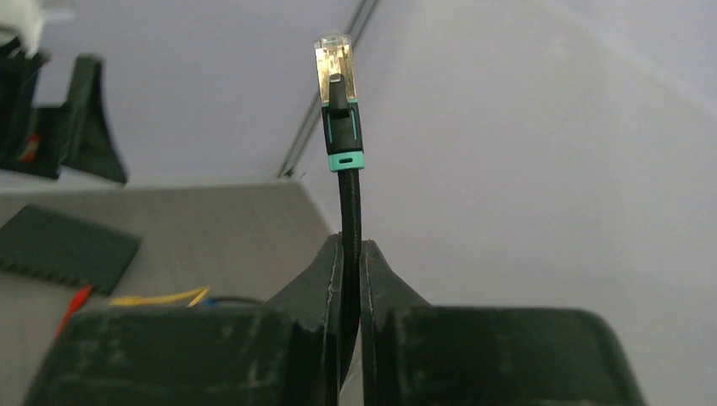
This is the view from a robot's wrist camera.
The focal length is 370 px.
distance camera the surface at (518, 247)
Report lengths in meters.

approximately 0.573 m

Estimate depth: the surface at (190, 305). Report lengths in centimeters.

approximately 56.7 cm

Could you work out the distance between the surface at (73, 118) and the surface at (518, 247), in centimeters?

approximately 57.5 cm

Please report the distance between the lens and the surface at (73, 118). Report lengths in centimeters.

approximately 30.1 cm

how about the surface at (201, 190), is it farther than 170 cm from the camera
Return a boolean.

false

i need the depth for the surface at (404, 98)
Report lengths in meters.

approximately 0.707 m

